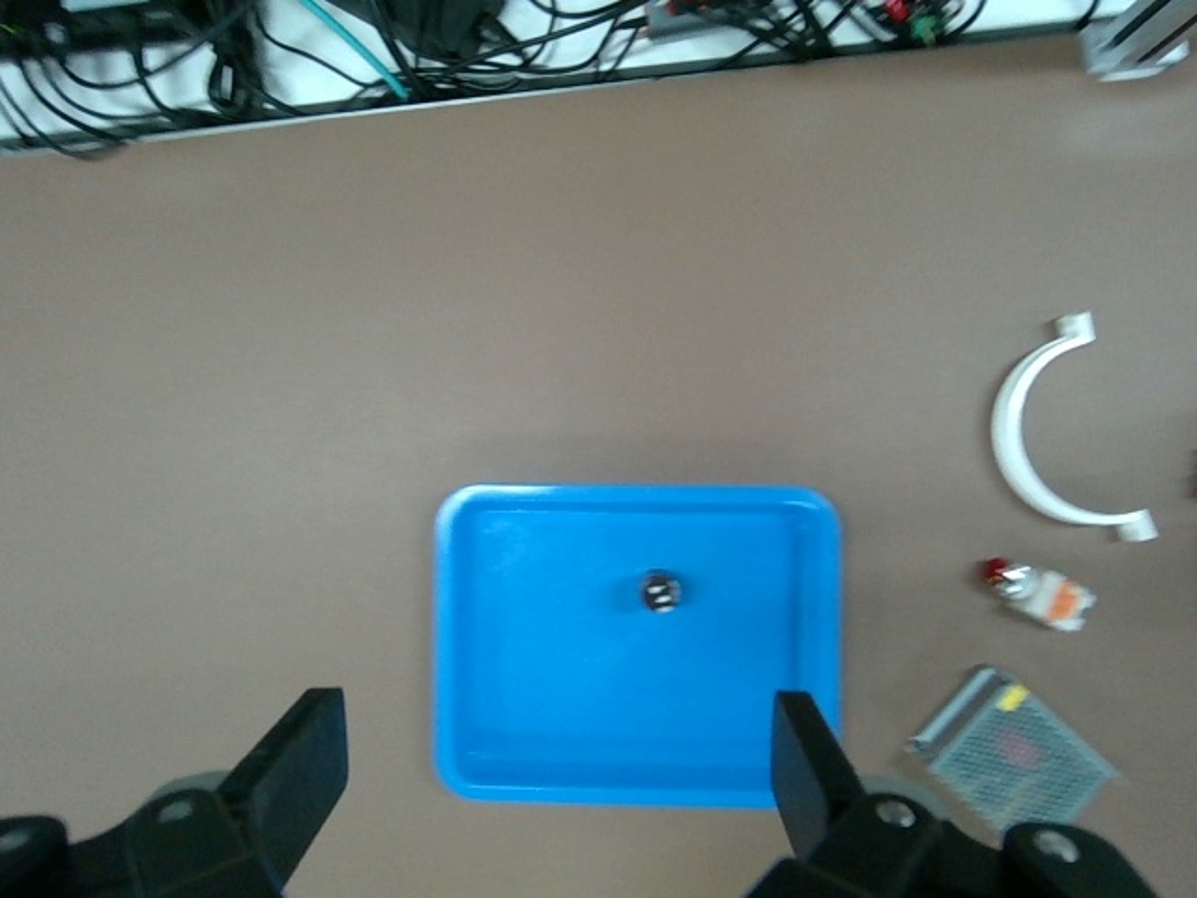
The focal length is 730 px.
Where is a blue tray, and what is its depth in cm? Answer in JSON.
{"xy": [588, 696], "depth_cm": 62.3}
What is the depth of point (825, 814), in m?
0.114
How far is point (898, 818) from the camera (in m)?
0.102
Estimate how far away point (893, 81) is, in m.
0.636
